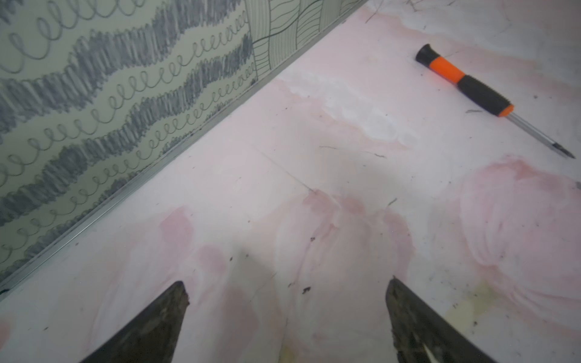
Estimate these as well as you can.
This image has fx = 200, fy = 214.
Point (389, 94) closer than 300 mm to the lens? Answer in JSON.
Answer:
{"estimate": true}
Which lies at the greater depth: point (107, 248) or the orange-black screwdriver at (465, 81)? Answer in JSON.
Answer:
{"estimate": "orange-black screwdriver at (465, 81)"}
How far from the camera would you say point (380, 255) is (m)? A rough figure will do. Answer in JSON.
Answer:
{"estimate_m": 0.14}
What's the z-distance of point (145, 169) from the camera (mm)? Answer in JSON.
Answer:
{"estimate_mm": 231}
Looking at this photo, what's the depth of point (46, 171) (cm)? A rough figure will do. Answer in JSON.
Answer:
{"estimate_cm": 17}
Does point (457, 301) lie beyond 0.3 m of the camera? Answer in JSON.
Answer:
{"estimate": false}
